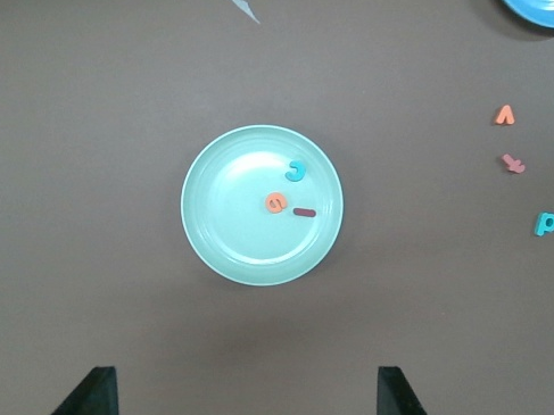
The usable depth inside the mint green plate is 1.8 centimeters.
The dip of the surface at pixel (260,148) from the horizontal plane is 19 deg.
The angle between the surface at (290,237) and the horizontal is 2 deg.
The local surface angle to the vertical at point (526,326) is 90 deg.
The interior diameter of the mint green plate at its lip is 18.5 centimeters.
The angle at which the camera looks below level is 85 deg.
